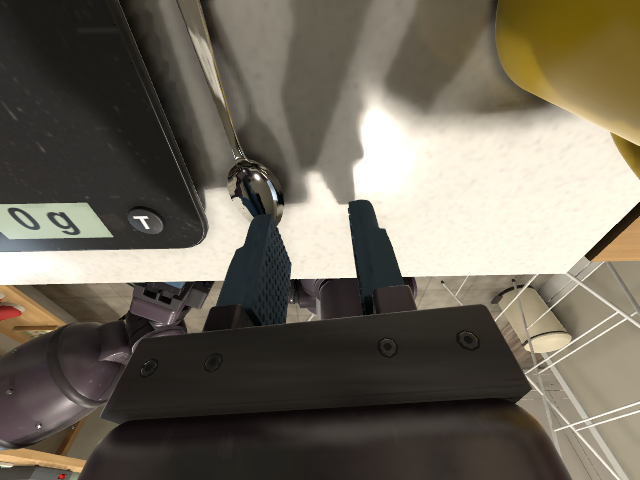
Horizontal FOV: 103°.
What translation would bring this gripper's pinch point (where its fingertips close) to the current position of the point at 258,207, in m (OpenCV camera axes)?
(-0.035, -0.017, 0.020)

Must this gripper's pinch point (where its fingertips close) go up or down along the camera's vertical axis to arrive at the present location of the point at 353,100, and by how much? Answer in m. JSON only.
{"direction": "up", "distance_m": 0.062}

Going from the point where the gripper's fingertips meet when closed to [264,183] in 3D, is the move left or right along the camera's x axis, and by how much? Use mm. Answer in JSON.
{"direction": "left", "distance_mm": 29}

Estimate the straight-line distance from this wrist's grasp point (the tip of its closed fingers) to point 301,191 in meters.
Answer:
0.03

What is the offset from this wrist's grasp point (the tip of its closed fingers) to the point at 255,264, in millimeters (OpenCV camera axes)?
(-23, 11, -34)

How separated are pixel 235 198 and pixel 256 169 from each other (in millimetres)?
21

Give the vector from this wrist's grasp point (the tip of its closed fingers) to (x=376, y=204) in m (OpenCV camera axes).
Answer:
(0.036, -0.020, 0.024)

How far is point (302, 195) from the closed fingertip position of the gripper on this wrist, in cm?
3.2

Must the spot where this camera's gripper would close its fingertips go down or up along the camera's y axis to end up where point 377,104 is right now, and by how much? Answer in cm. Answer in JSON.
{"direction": "up", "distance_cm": 6.1}

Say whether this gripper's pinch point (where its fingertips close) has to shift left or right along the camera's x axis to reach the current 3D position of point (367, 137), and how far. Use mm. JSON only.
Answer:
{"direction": "right", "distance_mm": 25}

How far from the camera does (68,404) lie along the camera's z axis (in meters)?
0.30

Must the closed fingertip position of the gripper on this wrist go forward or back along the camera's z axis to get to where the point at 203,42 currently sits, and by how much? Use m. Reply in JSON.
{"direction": "back", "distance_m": 0.037}

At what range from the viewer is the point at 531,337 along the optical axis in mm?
1557

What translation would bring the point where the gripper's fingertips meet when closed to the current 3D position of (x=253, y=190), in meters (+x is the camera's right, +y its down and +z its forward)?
(-0.036, -0.026, 0.013)

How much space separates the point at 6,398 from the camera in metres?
0.28

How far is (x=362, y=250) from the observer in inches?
3.64

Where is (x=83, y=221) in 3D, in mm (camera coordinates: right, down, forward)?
(-129, -10, 138)

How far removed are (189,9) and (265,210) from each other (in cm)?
9.0

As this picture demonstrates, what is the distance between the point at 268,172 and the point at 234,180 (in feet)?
0.06

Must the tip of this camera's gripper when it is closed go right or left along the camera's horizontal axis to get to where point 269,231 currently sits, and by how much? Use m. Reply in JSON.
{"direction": "left", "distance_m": 0.021}
